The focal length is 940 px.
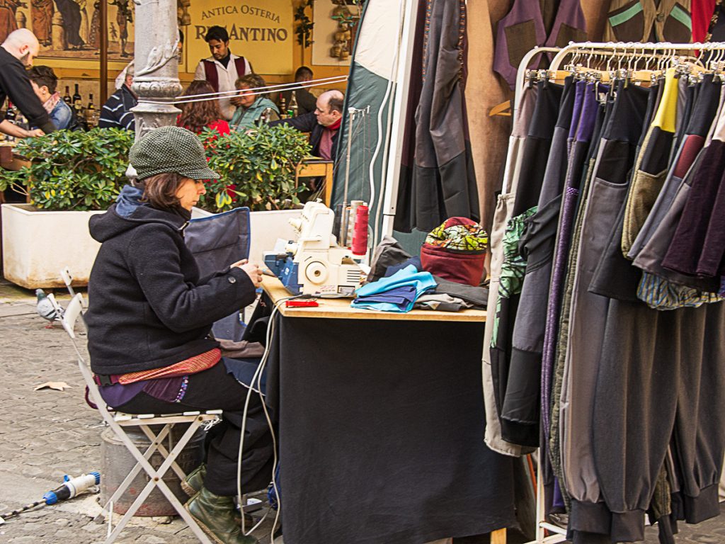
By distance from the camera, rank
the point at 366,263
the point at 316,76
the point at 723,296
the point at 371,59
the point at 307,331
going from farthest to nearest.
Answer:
the point at 316,76 → the point at 371,59 → the point at 366,263 → the point at 307,331 → the point at 723,296

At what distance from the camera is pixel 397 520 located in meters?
3.50

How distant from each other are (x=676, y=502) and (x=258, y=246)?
16.1ft

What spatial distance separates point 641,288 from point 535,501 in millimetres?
1280

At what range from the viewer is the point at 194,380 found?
3.45 metres

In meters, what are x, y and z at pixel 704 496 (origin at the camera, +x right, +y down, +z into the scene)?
(1.12, 0.74, 3.07)

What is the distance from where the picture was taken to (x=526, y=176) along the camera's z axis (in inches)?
122

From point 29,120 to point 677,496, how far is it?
6.05m

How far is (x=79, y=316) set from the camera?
3568mm

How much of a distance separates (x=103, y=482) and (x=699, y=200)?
263 cm

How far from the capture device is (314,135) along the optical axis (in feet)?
28.1

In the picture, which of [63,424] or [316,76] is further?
[316,76]

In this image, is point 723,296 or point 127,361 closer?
point 723,296

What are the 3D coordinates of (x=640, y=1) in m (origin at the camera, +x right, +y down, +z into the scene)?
(1.49, -1.45, 5.03)

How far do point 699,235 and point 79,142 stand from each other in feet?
17.5

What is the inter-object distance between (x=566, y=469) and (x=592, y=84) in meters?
1.21

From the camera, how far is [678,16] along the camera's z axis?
525 cm

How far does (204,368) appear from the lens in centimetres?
347

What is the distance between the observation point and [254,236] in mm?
7457

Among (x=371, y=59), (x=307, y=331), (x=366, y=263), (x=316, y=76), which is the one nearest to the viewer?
(x=307, y=331)

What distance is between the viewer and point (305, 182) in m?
8.50

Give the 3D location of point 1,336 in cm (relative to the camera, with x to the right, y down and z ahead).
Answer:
(-239, 43, 621)

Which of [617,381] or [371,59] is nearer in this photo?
[617,381]
